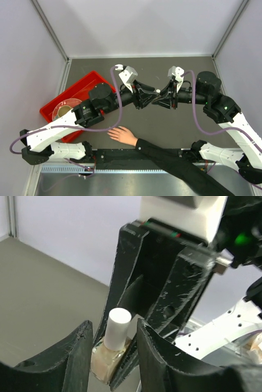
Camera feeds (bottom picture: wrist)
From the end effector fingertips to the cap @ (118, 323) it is 1 cm.
